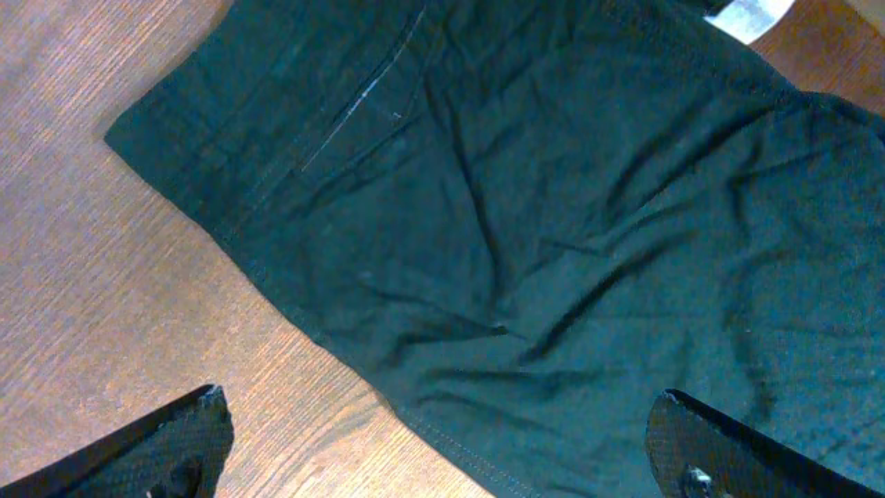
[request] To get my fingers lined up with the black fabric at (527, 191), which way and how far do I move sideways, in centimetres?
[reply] 5.7 centimetres to the right.
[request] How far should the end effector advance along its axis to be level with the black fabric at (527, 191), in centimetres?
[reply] 21.1 centimetres.
